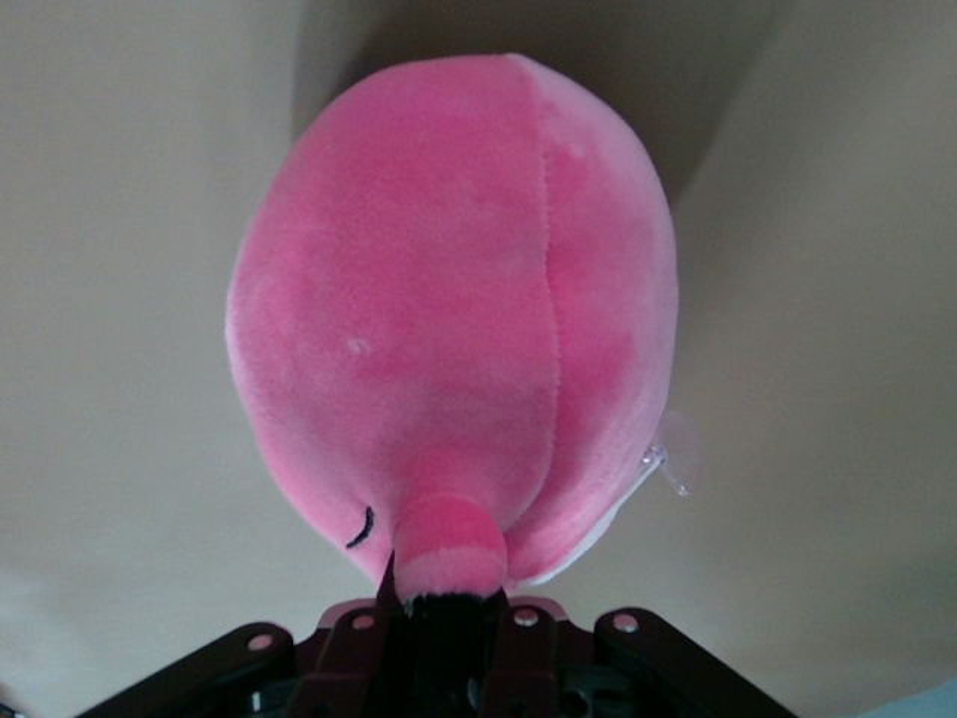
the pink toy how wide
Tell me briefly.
The pink toy: about 5.2 inches.
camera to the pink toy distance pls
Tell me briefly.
Looks like 5.9 inches.
